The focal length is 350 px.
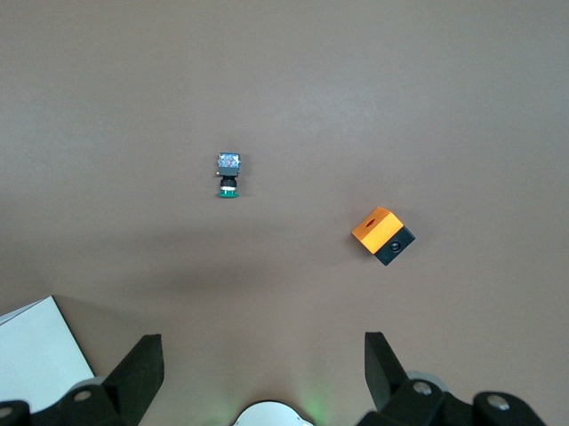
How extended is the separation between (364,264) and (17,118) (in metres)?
0.688

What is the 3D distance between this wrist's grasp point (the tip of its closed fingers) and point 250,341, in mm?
561

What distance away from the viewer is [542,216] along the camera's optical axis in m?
0.657

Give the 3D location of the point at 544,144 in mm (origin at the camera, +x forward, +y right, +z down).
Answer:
(634, 480, -131)

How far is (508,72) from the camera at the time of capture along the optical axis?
611 millimetres

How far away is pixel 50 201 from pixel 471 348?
0.874 m

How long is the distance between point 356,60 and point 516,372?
709 mm

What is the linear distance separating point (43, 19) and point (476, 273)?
91.4 centimetres

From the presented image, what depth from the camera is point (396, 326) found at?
68.9 centimetres

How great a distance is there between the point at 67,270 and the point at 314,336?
19.55 inches

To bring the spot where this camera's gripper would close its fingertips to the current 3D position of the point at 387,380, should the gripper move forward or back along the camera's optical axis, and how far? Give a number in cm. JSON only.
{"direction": "back", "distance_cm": 4.9}

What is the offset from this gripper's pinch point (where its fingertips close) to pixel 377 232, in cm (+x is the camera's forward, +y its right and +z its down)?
(41.5, 16.3, -3.0)

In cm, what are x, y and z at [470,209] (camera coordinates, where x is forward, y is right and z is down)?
(65.2, 35.1, -0.9)

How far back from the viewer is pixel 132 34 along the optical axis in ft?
1.926

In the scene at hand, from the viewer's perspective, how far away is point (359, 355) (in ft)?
2.291

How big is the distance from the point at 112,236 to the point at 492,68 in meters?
0.760

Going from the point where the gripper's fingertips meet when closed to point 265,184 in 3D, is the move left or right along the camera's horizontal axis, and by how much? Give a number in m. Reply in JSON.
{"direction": "left", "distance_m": 0.028}

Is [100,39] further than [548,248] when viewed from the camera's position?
No

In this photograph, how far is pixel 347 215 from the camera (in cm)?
64.9

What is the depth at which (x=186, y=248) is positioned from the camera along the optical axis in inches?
25.68

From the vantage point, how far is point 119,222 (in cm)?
64.1

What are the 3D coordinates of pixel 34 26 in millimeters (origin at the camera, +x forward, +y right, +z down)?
(582, -430, -321)

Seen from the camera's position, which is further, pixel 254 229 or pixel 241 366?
pixel 241 366

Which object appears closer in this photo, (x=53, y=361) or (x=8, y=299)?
(x=53, y=361)

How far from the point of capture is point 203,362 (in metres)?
0.692
